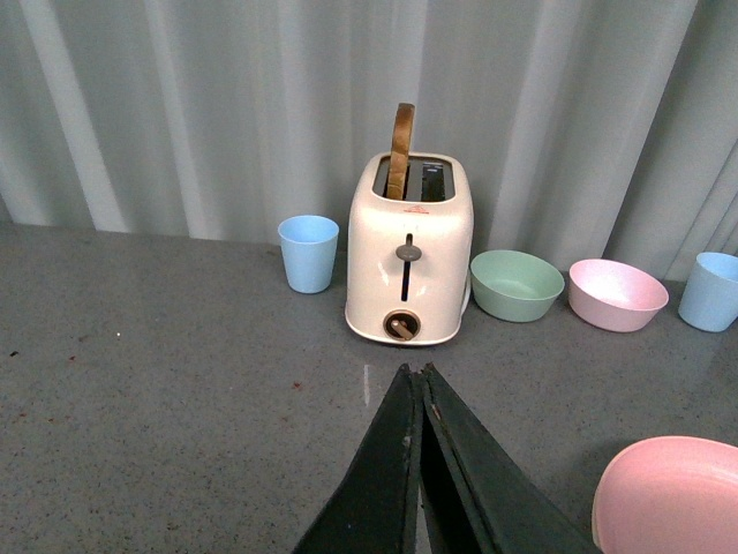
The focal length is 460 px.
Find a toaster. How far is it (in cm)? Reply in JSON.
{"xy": [408, 241], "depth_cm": 43.3}
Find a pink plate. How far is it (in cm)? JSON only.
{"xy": [667, 491], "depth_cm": 36.9}
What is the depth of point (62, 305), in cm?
57.3
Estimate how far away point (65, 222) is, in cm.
77.5
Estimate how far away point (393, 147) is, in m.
0.47
